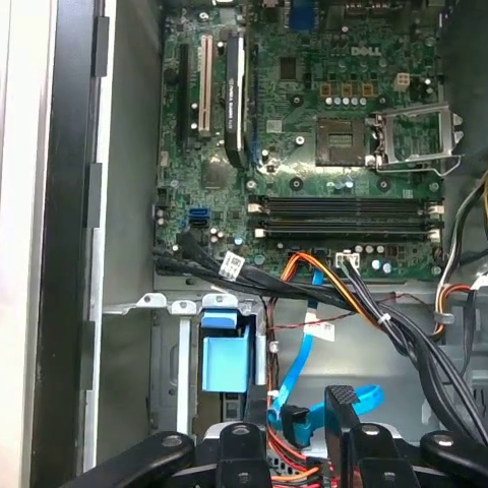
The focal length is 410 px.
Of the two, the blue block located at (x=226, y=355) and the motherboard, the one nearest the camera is the blue block.
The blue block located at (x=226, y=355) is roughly 2 centimeters across.
